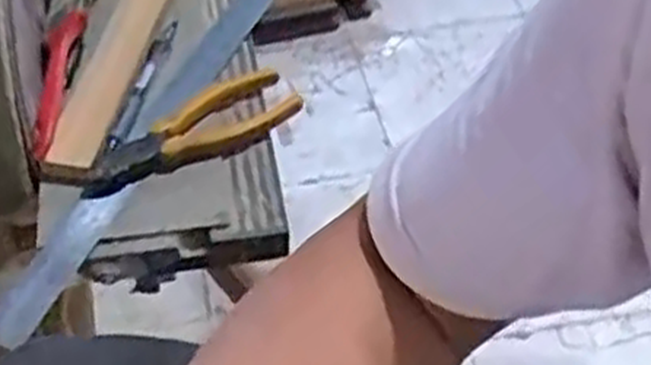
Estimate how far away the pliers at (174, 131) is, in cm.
62.6
